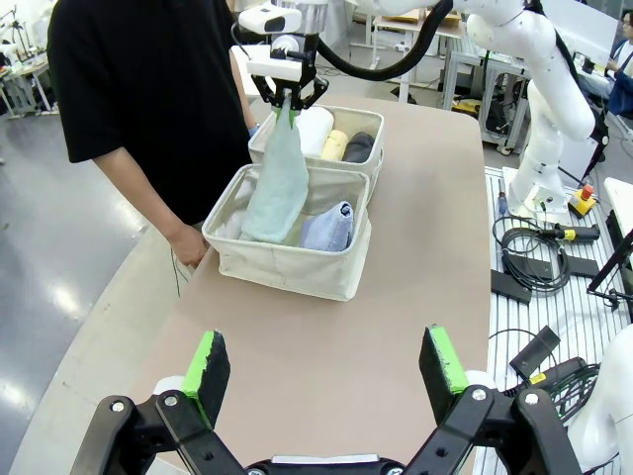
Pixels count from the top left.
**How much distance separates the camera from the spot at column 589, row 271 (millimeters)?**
815 millimeters

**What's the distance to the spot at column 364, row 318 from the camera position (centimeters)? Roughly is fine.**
64 centimeters

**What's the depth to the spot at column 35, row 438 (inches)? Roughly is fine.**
46 inches

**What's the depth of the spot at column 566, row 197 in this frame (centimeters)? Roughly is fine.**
97 centimeters

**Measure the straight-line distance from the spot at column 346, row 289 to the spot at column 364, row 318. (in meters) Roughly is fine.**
0.06 meters

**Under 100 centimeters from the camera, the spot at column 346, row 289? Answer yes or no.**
yes

